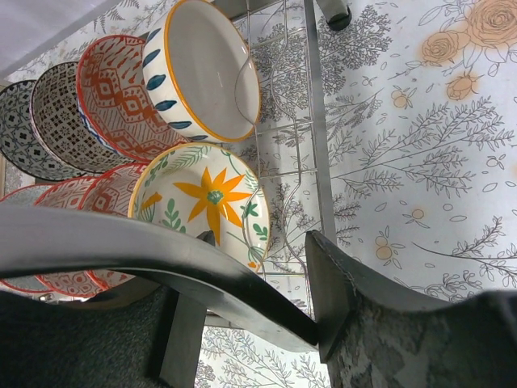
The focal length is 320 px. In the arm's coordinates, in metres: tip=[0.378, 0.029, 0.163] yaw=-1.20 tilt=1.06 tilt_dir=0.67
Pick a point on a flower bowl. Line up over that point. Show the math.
Flower bowl: pixel (195, 50)
Going straight down, the gripper lands at: (343, 235)
Offset right in the image ≈ -0.082 m
Offset up in the image ≈ 0.145 m
Image right, in the arm's axes = (cos(yaw), sin(yaw)) = (cos(-1.20), sin(-1.20)) = (0.362, -0.932)
Image up, in the arm's axes = (-sin(yaw), cos(yaw)) = (0.932, 0.362)
Move = offset right · image right + offset up · image up = -0.082 · (0.362, -0.932) + 0.145 · (0.932, 0.362) = (0.105, 0.129) m
New position = tip + move = (0.378, 0.029) + (0.105, 0.129) = (0.483, 0.158) m
Length of the move = √(0.105² + 0.129²) = 0.166 m
Lined up already (within 0.02 m)? 0.166 ≥ 0.02, so no
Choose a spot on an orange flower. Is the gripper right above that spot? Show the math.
Orange flower: pixel (214, 194)
Going straight down, the gripper lands at: (343, 235)
Offset right in the image ≈ -0.101 m
Offset up in the image ≈ 0.038 m
Image right, in the arm's axes = (cos(yaw), sin(yaw)) = (cos(-1.20), sin(-1.20)) = (0.362, -0.932)
Image up, in the arm's axes = (-sin(yaw), cos(yaw)) = (0.932, 0.362)
Move = offset right · image right + offset up · image up = -0.101 · (0.362, -0.932) + 0.038 · (0.932, 0.362) = (-0.001, 0.108) m
New position = tip + move = (0.378, 0.029) + (-0.001, 0.108) = (0.377, 0.137) m
Length of the move = √((-0.001)² + 0.108²) = 0.108 m
Lined up (within 0.02 m)? 0.108 ≥ 0.02, so no
